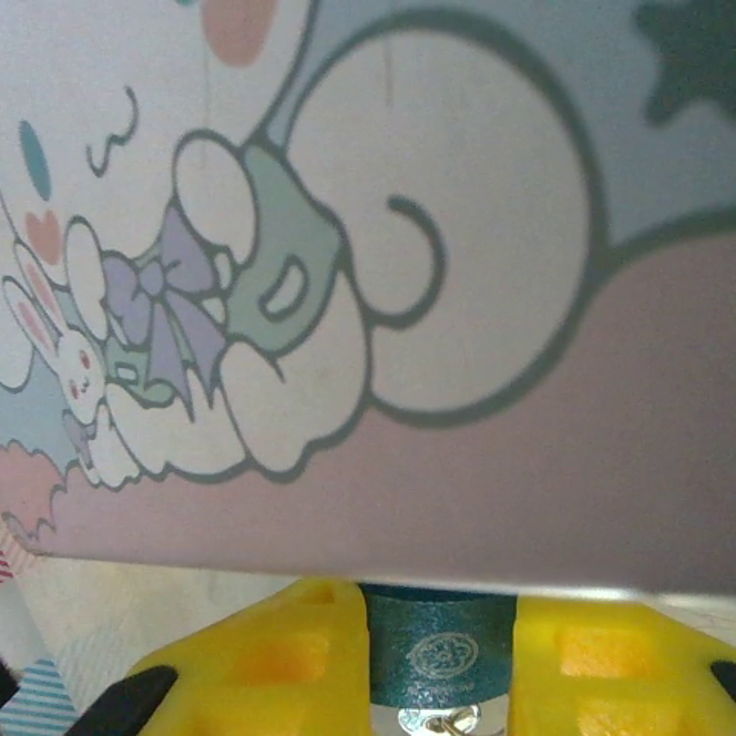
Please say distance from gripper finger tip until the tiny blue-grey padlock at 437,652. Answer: 0.012 metres
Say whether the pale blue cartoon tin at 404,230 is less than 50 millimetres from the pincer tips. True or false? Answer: False
